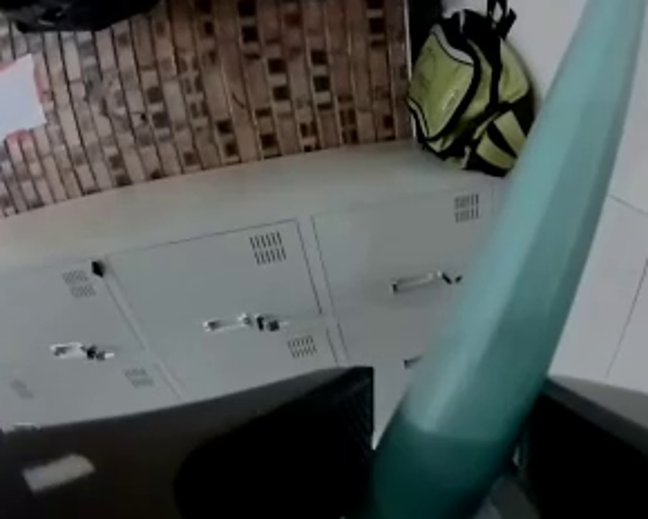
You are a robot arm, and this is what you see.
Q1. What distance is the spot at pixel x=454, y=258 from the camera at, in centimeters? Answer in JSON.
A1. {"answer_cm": 75}

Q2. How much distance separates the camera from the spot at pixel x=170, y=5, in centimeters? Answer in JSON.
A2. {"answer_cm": 77}

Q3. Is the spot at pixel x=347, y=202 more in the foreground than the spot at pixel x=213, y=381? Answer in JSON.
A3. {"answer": true}

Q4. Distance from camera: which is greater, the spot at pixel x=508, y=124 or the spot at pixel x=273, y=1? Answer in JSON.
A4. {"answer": "spot at pixel x=273, y=1"}

